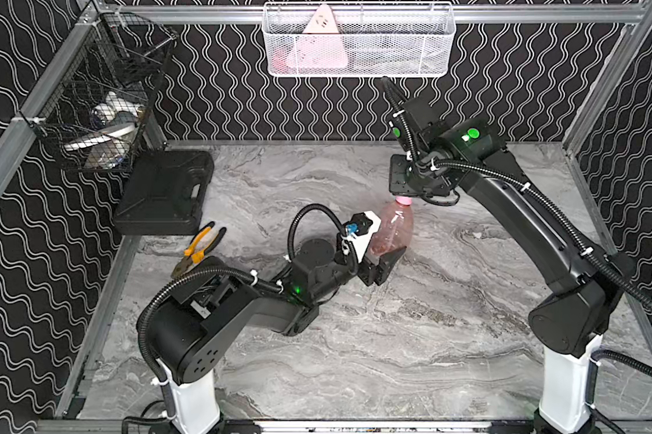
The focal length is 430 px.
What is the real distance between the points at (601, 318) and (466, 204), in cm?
57.4
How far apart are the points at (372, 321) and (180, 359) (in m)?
0.507
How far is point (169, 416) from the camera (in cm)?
59.1
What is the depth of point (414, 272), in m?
0.983
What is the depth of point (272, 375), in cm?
84.4
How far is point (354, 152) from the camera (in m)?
1.220
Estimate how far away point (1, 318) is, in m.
0.699
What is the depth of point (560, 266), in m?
0.491
